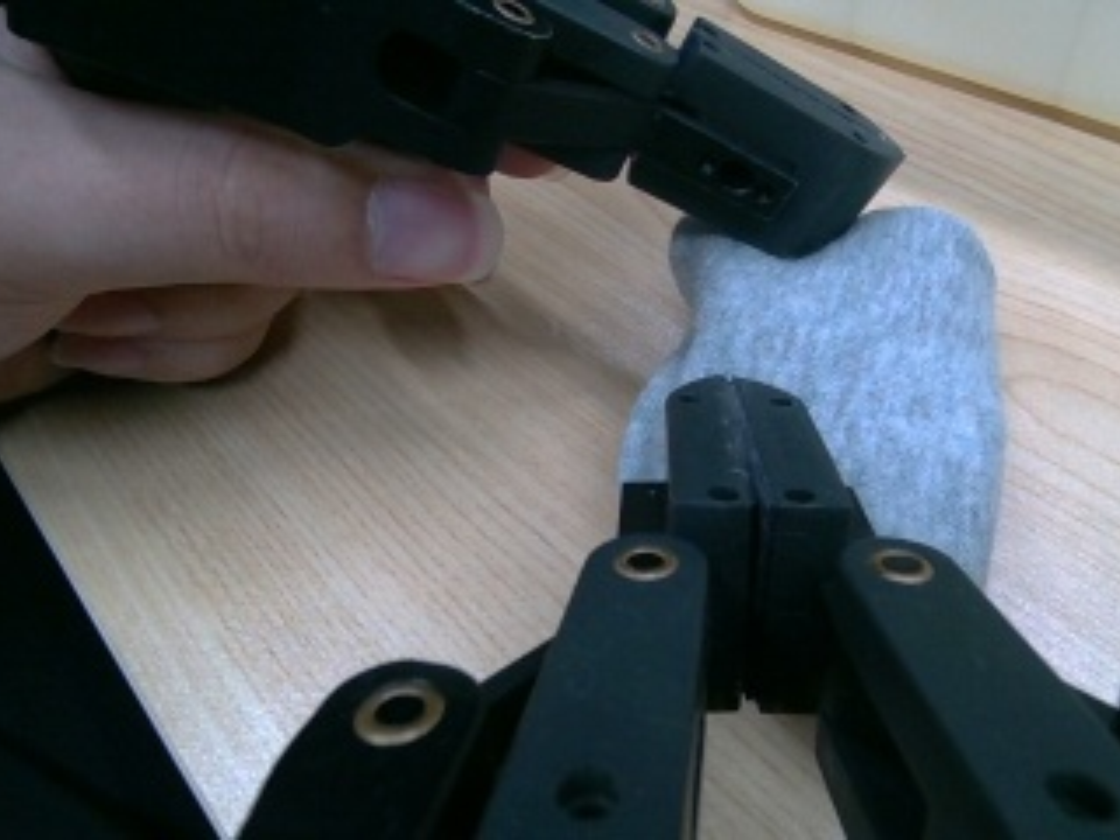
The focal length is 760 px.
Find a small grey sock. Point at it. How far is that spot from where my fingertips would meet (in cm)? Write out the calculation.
Where the fingertips would meet: at (724, 464), depth ≈ 11.2 cm
Small grey sock: at (852, 323), depth ≈ 10.0 cm
Forward = object depth - fingertip depth = 10.0 - 11.2 = -1.2 cm
Right of the fingertips ≈ 1.6 cm
Down from the fingertips ≈ -1.9 cm
Distance = √(forward² + right² + down²) = √((-1.2)² + 1.6² + (-1.9)²) = 2.8 cm
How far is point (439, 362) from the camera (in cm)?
15.4
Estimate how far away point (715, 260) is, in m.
0.114
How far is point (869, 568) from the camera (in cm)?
6.8
